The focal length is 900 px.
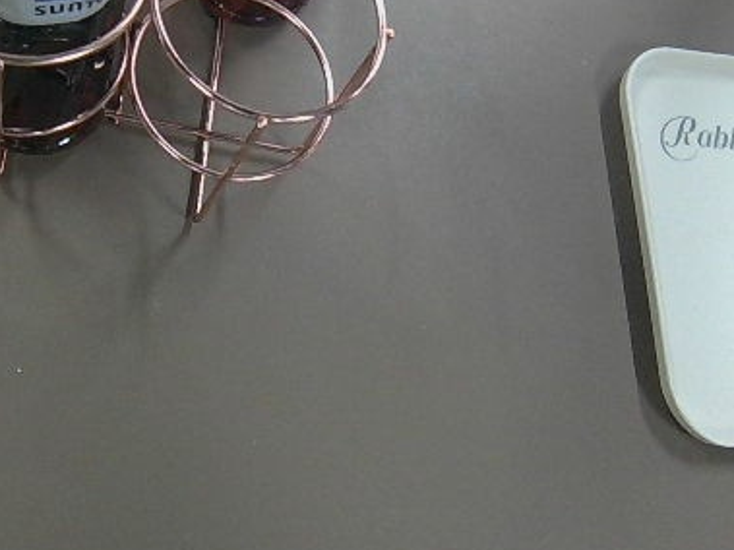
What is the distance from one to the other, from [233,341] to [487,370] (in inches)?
5.00

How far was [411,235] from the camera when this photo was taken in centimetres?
44.8

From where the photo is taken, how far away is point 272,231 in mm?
420

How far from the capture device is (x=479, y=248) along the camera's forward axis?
0.461 meters

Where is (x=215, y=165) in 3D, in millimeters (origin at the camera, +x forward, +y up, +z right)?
(417, 51, -71)

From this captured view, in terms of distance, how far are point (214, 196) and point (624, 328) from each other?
23.4 cm

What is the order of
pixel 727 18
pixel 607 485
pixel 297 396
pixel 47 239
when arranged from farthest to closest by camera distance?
1. pixel 727 18
2. pixel 607 485
3. pixel 297 396
4. pixel 47 239

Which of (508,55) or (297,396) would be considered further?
(508,55)

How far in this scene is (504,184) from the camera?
476 millimetres

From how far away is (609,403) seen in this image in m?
0.467

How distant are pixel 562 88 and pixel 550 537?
23.7 cm

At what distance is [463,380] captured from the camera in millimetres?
439

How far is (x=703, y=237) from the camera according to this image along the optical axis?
1.691ft

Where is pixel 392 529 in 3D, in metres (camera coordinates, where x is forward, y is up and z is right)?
(0.407, -0.114, 0.011)

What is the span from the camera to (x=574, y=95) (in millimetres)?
508

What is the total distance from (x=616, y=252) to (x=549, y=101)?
8.9 centimetres

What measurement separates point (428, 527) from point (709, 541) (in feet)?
0.506

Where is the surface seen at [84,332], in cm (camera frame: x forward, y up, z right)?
(37.5, -2.4, -12.1)

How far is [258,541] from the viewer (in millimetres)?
383

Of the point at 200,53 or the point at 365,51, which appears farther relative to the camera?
the point at 365,51

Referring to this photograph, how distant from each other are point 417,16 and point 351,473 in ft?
0.789

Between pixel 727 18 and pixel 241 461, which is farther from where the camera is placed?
pixel 727 18

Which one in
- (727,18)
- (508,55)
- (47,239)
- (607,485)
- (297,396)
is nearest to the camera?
(47,239)
